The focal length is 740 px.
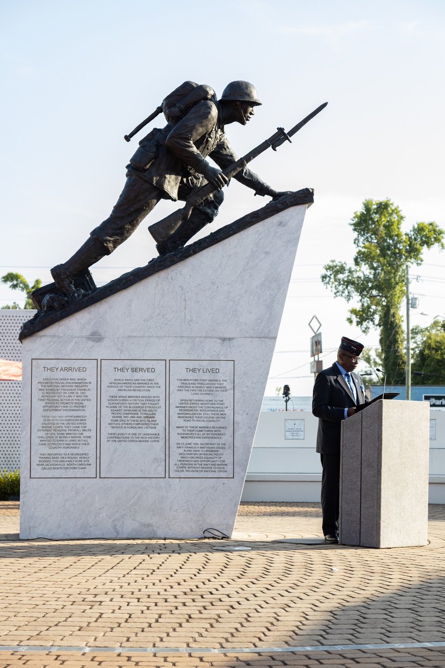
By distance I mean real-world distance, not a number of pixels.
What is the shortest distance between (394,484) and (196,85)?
15.2 ft

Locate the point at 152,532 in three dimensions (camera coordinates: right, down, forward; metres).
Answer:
(-0.71, 2.01, 7.48)

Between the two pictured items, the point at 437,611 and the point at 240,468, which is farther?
the point at 240,468

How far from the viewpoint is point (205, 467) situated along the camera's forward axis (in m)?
7.54

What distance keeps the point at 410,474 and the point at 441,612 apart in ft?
9.09

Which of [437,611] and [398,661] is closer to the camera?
[398,661]

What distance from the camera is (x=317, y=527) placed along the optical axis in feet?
30.8

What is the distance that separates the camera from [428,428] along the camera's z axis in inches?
288

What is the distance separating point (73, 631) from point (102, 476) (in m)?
3.65

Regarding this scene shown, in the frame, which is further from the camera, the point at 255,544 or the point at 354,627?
the point at 255,544

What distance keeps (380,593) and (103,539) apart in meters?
3.43

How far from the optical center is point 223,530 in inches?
297

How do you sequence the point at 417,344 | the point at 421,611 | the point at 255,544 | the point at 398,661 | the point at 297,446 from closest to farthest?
the point at 398,661 → the point at 421,611 → the point at 255,544 → the point at 297,446 → the point at 417,344

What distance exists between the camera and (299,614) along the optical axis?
13.9ft

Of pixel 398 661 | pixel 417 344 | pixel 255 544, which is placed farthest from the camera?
pixel 417 344

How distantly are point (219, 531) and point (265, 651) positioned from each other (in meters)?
4.05

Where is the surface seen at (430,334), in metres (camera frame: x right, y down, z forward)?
(16.01, 0.02, 56.97)

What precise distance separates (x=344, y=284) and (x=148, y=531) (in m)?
40.1

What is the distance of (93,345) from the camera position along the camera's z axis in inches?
299

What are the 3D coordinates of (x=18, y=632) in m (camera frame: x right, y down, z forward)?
(-1.05, 1.53, 3.80)

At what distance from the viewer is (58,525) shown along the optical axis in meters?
7.43

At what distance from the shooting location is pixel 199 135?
7.74 meters

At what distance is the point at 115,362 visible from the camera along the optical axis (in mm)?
7566
